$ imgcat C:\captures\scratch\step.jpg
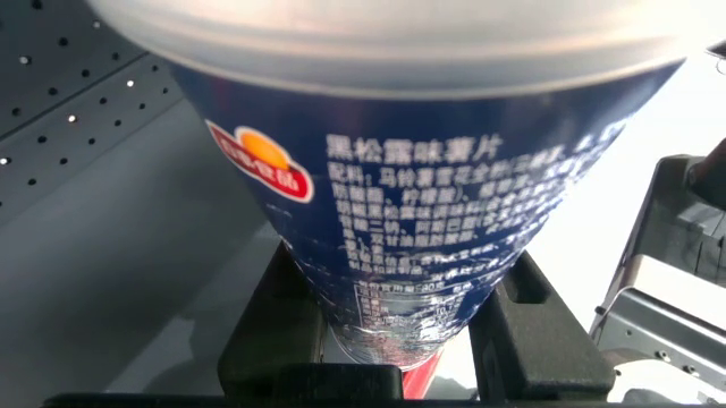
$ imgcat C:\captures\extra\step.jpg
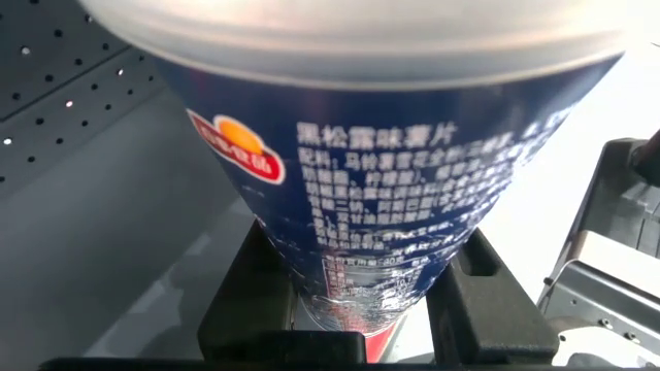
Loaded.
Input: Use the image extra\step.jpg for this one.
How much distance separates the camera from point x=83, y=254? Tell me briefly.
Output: About 24.4 cm.
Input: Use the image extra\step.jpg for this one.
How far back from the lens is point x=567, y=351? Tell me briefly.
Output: 33.9 cm.
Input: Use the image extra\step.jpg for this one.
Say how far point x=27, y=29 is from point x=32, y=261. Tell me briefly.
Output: Just about 16.0 cm.
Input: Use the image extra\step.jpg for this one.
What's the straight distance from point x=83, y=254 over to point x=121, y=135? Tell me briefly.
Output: Somewhere around 11.2 cm.
